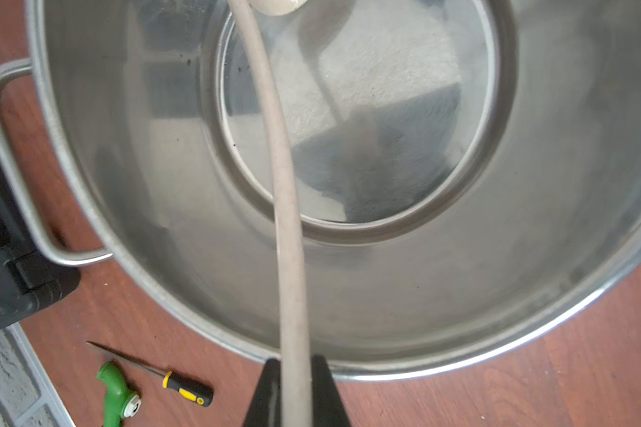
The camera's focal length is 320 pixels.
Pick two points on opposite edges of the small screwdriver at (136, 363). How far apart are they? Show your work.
Physical size ≈ 17.1 cm
Opposite edges: (88, 341), (212, 399)
Size in the image = √((212 − 88)² + (399 − 341)²) = 137 px
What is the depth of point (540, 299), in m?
0.12
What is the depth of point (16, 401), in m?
0.44
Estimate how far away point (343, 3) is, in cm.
25.5
